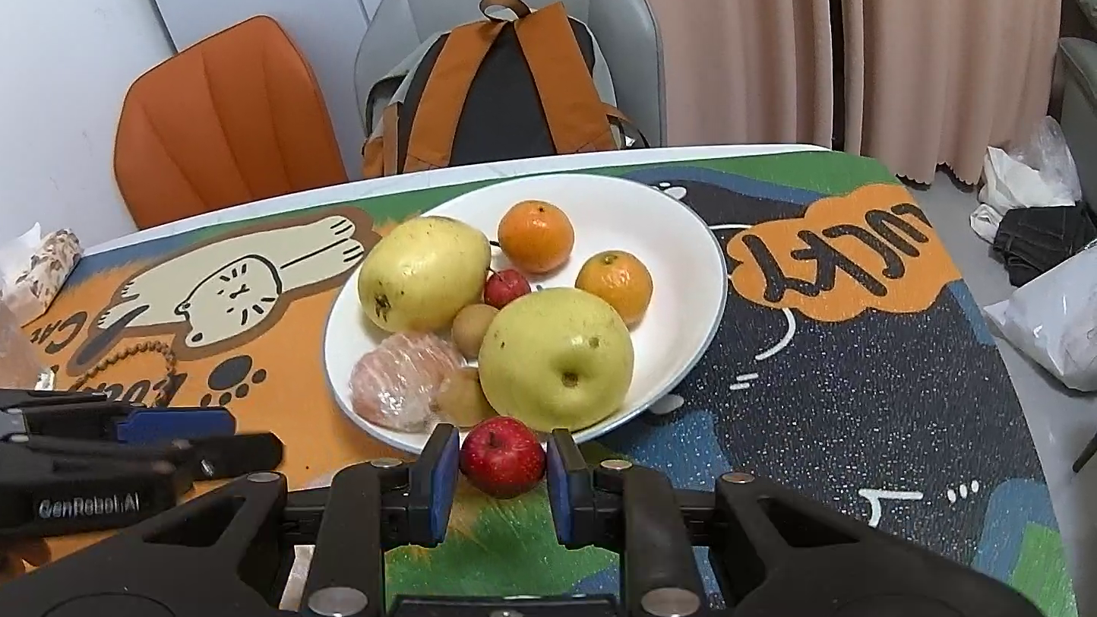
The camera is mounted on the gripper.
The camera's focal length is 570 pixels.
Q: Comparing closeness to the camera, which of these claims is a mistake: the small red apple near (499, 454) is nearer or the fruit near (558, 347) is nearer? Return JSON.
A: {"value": "the fruit is nearer"}
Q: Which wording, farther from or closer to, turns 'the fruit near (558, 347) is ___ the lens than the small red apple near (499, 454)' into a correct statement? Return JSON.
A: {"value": "farther from"}
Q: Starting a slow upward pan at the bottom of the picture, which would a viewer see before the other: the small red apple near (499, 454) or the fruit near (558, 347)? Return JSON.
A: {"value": "the small red apple"}
